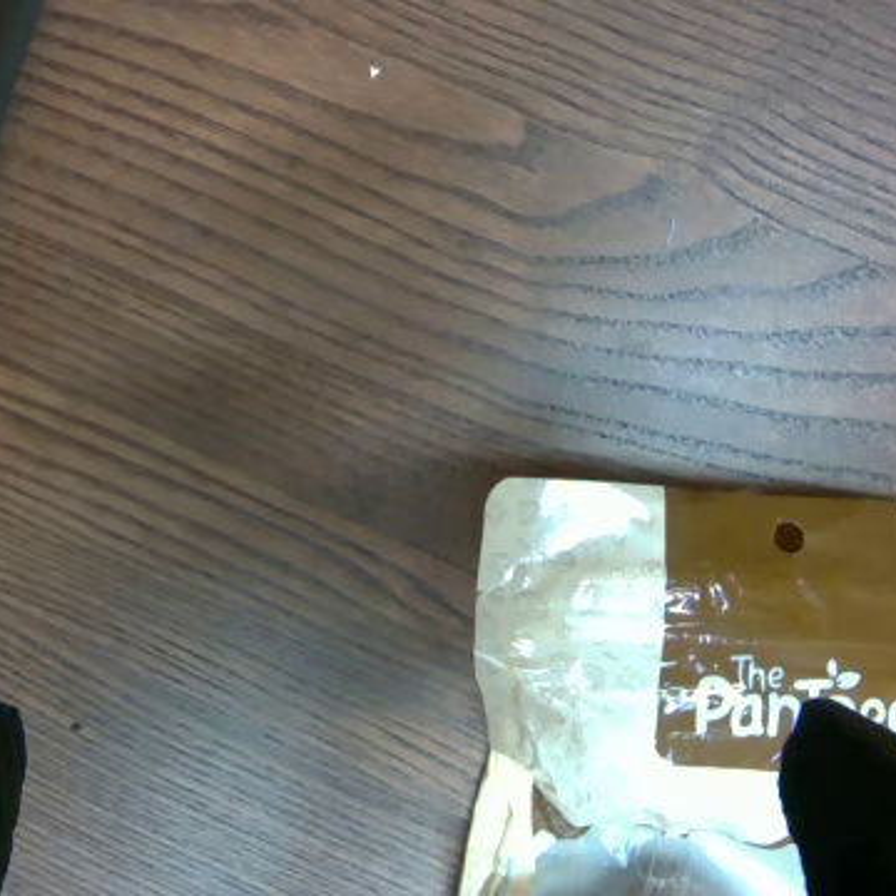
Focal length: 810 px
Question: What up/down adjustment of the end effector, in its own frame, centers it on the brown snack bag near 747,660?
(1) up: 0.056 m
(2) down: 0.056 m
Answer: 2

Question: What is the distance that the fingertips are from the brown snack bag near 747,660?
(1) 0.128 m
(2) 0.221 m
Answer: 1

